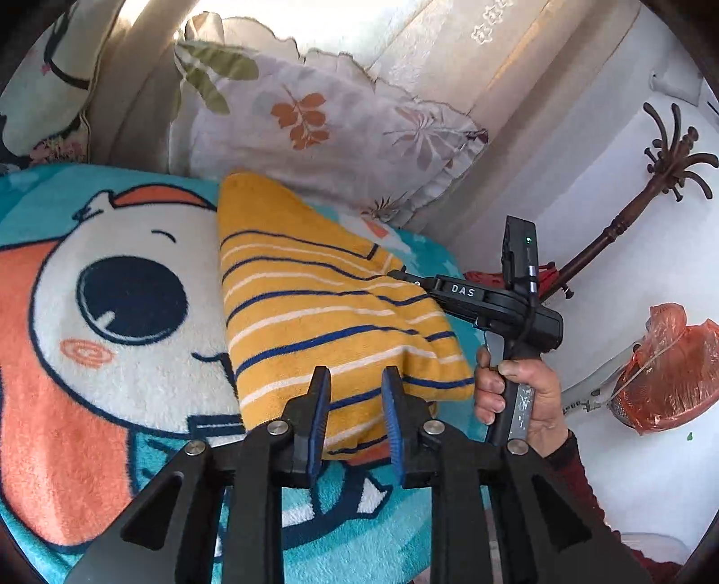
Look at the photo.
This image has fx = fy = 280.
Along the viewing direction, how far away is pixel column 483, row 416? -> 20.7cm
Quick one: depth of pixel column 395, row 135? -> 33.2cm
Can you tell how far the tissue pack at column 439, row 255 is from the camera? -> No tissue pack in this image
